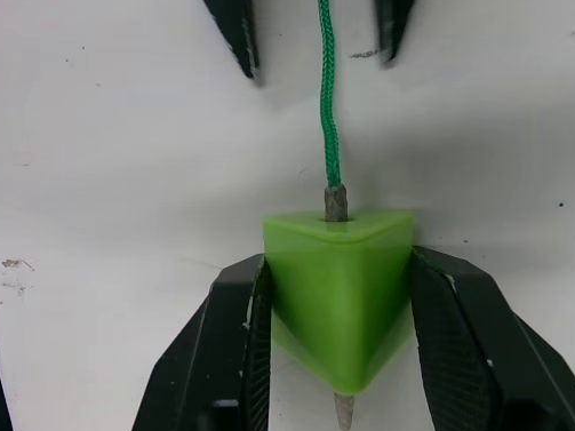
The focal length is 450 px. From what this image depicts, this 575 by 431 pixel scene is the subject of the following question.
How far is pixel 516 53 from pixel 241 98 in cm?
6.3

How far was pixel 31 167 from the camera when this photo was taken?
0.371ft

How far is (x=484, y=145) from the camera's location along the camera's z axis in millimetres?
100

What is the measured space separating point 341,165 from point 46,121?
2.91 inches

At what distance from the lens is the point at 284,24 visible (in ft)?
0.345

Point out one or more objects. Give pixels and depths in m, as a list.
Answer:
- lime green block (336, 293): 0.077 m

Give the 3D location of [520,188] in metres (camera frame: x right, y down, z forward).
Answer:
(0.052, -0.006, 0.099)

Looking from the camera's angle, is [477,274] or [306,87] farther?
[306,87]

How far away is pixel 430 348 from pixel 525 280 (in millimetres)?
33

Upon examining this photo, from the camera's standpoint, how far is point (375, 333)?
3.25 inches

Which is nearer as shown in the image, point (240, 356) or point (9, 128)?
point (240, 356)

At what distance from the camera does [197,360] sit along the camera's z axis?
6.3 cm

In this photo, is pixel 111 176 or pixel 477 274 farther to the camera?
pixel 111 176

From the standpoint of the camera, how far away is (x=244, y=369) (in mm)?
61

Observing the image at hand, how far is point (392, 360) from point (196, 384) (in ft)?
0.176

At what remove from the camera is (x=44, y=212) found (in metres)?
0.112

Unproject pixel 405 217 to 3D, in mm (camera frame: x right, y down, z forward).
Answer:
(24, 1, 90)

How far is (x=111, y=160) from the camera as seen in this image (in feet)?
0.362
